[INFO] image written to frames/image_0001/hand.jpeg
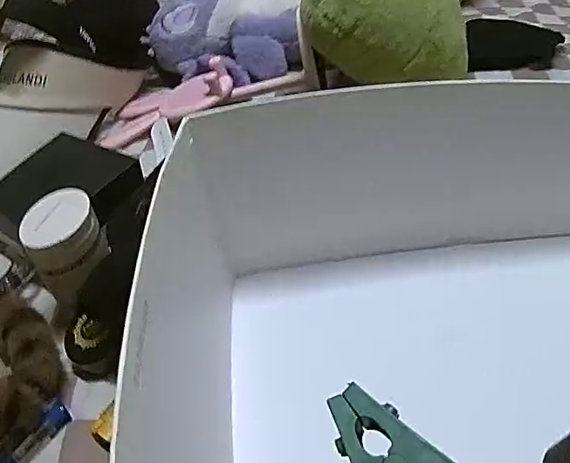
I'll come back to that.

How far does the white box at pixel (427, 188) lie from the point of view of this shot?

Approx. 29.6 cm.

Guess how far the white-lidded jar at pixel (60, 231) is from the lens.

Approx. 30.1 cm.

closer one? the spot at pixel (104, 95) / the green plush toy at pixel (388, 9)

The green plush toy at pixel (388, 9).

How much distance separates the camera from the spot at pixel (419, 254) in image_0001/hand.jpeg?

Approx. 32.3 cm.

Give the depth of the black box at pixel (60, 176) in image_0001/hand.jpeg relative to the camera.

Approx. 39.3 cm.

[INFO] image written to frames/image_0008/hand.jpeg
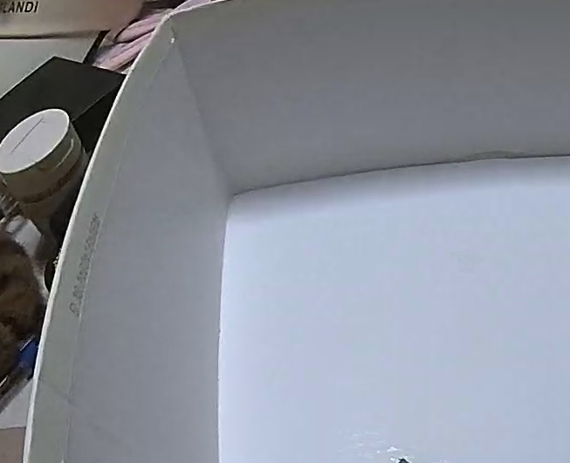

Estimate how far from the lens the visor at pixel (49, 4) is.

Approx. 41.3 cm.

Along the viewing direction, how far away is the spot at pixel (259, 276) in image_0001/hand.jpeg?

Approx. 33.3 cm.

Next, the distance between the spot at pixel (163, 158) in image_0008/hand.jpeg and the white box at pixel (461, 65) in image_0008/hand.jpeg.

Approx. 13.9 cm.

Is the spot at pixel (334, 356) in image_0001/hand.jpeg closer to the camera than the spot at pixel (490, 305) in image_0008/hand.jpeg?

No.

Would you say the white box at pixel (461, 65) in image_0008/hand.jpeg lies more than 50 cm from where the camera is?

No.

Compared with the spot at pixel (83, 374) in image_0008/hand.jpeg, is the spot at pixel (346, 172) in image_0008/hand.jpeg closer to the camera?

No.

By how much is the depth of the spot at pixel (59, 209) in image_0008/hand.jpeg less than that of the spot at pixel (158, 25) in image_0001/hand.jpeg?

27.1 cm.

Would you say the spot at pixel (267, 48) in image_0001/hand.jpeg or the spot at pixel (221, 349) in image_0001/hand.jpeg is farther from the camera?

The spot at pixel (267, 48) in image_0001/hand.jpeg.

